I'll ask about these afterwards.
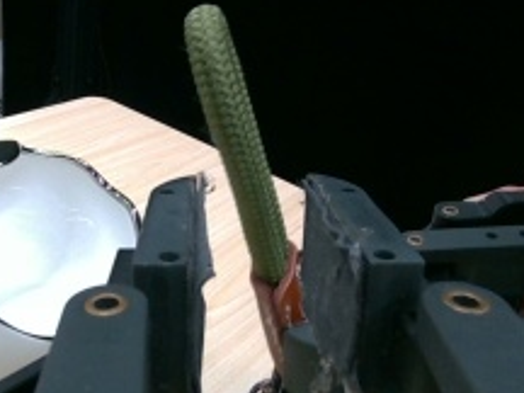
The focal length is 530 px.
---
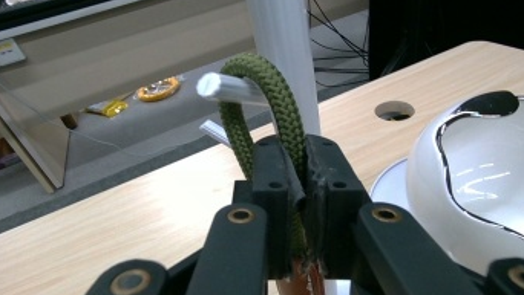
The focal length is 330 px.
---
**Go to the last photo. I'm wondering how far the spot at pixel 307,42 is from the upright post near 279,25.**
0.6 in

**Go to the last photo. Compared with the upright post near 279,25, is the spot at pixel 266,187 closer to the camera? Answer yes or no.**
yes

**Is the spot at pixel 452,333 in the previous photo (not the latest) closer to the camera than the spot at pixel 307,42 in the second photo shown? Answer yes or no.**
yes

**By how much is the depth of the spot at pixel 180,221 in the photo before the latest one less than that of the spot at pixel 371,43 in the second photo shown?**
49.3 in

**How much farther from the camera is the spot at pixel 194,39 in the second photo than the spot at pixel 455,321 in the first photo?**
55.8 in

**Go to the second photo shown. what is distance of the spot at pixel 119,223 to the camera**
14.4 in

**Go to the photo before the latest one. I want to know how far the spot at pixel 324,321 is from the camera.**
3.7 in

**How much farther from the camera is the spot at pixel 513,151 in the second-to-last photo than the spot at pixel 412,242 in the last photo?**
34.3 in

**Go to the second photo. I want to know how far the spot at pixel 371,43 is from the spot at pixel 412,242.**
55.8 in

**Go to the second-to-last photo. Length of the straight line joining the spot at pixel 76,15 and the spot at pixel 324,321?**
53.9 in

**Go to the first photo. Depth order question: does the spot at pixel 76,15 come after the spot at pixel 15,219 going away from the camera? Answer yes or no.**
yes

